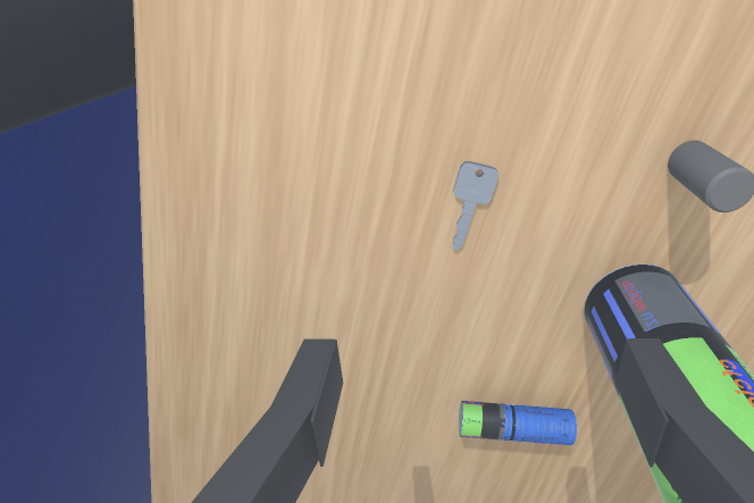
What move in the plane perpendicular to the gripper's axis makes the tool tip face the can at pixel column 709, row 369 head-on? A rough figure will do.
right by 9 centimeters, then down by 4 centimeters
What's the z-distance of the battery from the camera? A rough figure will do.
29 centimeters
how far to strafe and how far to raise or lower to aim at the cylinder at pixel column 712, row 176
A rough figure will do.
right by 10 centimeters, then up by 2 centimeters
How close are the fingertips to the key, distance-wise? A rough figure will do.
11 centimeters
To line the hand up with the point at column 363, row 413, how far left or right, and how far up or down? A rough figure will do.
left by 6 centimeters, then down by 15 centimeters
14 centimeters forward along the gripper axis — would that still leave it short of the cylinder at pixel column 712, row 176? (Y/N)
N
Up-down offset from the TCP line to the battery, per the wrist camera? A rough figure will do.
down by 14 centimeters
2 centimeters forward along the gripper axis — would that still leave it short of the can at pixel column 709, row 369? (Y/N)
Y
